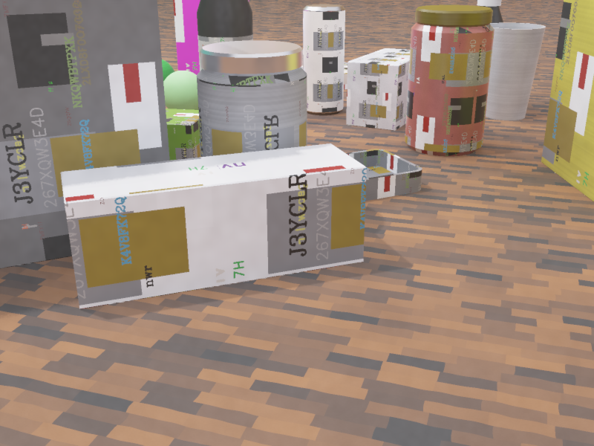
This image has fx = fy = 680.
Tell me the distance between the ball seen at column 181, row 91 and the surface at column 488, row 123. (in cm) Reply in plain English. Somewhere around 38.4 cm.
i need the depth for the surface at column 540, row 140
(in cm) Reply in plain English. That's 76.4 cm.
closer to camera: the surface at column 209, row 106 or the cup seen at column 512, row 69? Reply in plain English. The surface at column 209, row 106 is in front.
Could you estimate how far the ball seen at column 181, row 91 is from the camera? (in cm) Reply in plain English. I'd estimate 84.7 cm.
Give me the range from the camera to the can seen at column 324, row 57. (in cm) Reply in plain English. Its depth is about 84.6 cm.
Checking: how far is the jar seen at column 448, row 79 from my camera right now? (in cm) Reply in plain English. It's about 67.2 cm away.
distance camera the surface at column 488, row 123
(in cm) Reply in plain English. That's 83.8 cm.
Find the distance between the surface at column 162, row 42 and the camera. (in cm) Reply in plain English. It's roughly 153.3 cm from the lens.
